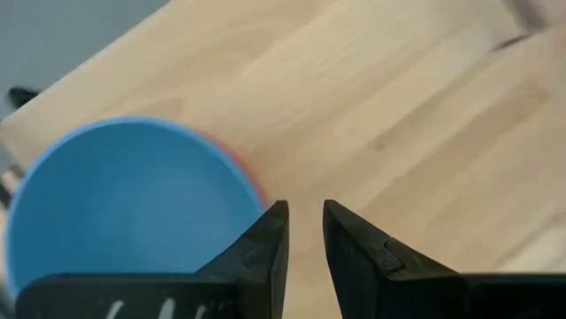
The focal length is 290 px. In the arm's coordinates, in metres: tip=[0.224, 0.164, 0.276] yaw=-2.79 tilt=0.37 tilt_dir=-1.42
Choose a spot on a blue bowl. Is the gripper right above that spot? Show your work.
Blue bowl: pixel (138, 200)
Spot straight below the gripper: (286, 187)
Gap right in the image ≈ -0.117 m
Gap up in the image ≈ -0.008 m
Image right, in the arm's axes = (cos(yaw), sin(yaw)) = (cos(-2.79), sin(-2.79)) = (-0.939, -0.344)
Image up, in the arm's axes = (-sin(yaw), cos(yaw)) = (0.344, -0.939)
Move = gap right × image right + gap up × image up = -0.117 × (-0.939, -0.344) + (-0.008) × (0.344, -0.939) = (0.107, 0.048) m
New position = tip + move = (0.224, 0.164) + (0.107, 0.048) = (0.331, 0.212) m
Distance to move = √(0.107² + 0.048²) = 0.117 m
Lined up (within 0.02 m)? 0.117 ≥ 0.02, so no
